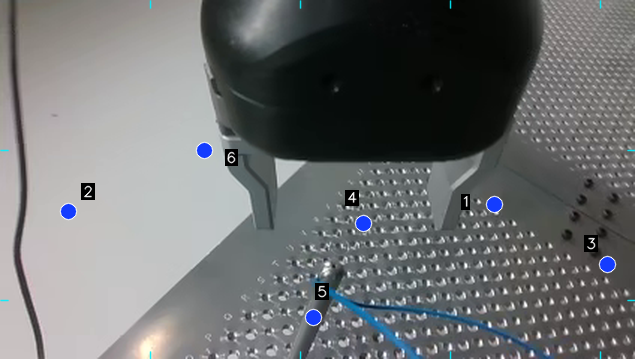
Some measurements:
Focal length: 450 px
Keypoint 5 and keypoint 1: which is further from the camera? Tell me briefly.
Keypoint 1 is the farther one.
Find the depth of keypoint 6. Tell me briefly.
Roughly 45.3 centimetres.
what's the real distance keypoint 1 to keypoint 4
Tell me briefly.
Close to 14.9 centimetres.
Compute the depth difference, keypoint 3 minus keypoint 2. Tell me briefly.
About 6.5 centimetres.
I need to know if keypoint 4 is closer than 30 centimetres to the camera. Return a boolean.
false
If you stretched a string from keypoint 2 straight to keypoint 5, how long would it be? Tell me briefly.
Best guess: 25.5 centimetres.
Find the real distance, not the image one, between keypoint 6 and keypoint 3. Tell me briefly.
The distance is about 41.5 centimetres.
